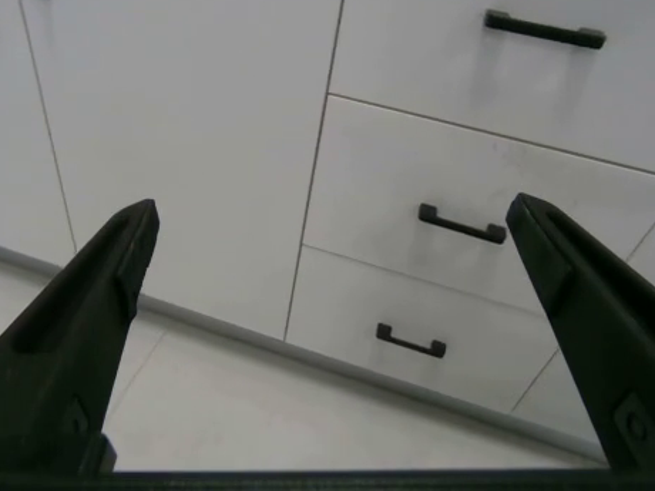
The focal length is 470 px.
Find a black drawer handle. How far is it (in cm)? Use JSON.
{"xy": [587, 37], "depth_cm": 39.5}
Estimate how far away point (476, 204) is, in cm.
52.9
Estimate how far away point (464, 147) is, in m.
0.50
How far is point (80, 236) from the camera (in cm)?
74.9
